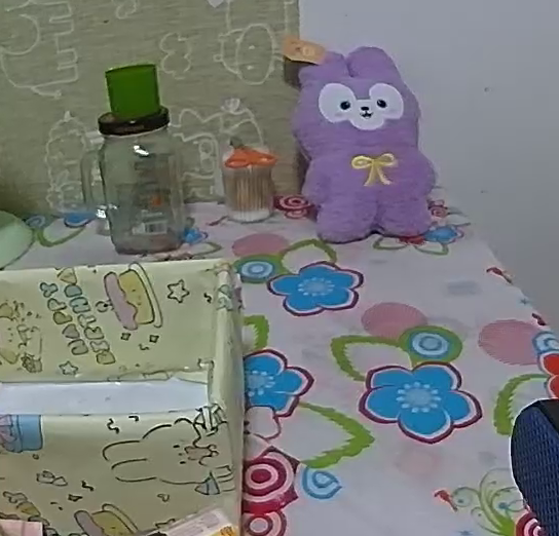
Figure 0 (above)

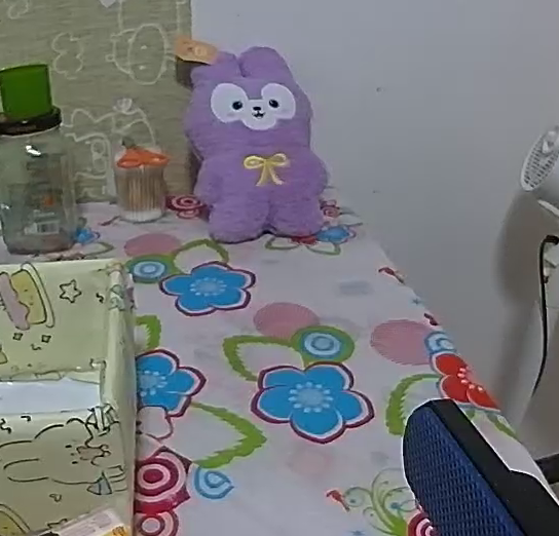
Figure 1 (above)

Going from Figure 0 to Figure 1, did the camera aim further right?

yes

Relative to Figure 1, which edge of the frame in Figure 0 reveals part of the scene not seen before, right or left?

left

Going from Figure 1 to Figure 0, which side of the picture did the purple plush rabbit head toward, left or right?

right

